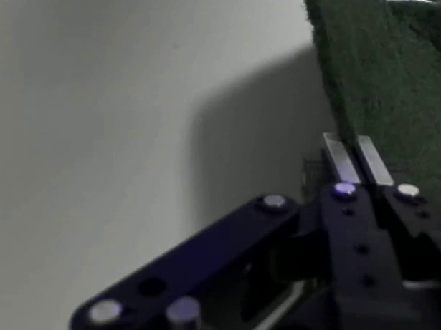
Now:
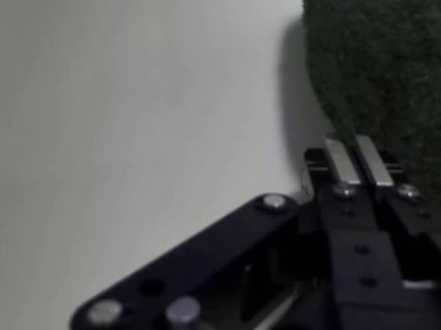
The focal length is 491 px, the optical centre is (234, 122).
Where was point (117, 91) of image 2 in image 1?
[130, 233]
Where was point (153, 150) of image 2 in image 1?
hidden
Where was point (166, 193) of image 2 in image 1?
hidden
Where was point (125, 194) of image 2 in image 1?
hidden
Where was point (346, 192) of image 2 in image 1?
on the gripper
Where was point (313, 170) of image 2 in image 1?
on the gripper
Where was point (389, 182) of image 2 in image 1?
on the gripper
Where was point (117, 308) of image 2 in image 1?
on the gripper
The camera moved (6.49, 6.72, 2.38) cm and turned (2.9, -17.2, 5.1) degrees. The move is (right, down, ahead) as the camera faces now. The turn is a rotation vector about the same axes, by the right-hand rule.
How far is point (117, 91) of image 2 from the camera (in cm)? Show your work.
In image 1: (130, 233)
Lens distortion: small
Without the rotation = (130, 233) rotated by (-2.9, 17.2, -5.1) degrees = (290, 260)
Disparity in x = 290 − 117 = 173 px
Pixels from centre = 290 − 234 = 56 px
Depth = (focal length × move right − pixels from centre × move ahead) ÷ disparity = (491 × 6.49 − 56 × 2.38) ÷ 173 = (3186.59 − 133.28) ÷ 173 = 3053.31 ÷ 173 = 17.6 cm
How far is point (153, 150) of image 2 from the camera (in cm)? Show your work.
In image 1: hidden, so can't triangulate
Estimated depth ≈ 17.4 cm
